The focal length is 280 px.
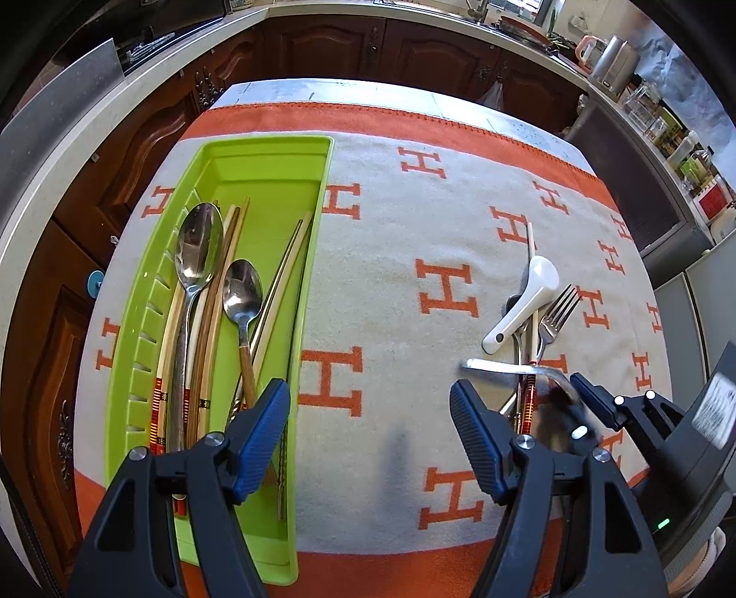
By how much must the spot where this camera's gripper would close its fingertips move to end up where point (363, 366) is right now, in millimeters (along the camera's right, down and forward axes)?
(-1, 0, 48)

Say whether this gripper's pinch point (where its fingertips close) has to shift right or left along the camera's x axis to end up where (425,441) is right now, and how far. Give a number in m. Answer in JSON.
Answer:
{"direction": "right", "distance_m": 0.038}

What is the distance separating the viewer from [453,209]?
23.8 centimetres

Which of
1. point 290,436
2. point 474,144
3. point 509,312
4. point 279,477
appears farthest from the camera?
point 474,144

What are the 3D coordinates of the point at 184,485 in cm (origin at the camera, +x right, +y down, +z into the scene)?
(-5.4, 5.1, 6.0)

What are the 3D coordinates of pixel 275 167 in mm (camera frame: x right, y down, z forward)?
(-79, -126, 214)

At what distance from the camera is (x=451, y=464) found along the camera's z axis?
0.160 metres

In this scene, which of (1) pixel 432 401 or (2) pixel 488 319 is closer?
(1) pixel 432 401

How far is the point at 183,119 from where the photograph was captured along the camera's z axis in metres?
0.345

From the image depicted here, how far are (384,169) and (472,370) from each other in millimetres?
197

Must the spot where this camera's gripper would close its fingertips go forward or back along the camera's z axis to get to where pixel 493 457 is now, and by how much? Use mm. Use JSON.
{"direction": "back", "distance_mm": 61}

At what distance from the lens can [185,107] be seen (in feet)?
1.100

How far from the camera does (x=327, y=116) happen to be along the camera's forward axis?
0.913 feet

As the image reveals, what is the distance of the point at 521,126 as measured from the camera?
35.7 centimetres

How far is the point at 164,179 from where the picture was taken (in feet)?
0.726

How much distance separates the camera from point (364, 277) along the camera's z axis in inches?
7.95

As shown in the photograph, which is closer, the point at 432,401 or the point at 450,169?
the point at 432,401

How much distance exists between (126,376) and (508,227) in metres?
0.329

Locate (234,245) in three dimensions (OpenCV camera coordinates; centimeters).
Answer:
(-10.0, -5.1, 19.5)

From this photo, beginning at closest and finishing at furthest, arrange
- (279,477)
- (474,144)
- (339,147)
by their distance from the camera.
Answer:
(279,477) → (339,147) → (474,144)

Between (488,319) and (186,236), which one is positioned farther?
(488,319)

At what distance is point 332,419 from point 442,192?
0.715 feet

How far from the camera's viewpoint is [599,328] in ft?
0.702

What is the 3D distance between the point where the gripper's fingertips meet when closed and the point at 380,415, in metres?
0.048

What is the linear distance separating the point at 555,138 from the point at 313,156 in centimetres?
48.2

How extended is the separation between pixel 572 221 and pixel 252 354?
368 millimetres

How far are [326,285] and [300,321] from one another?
0.064 metres
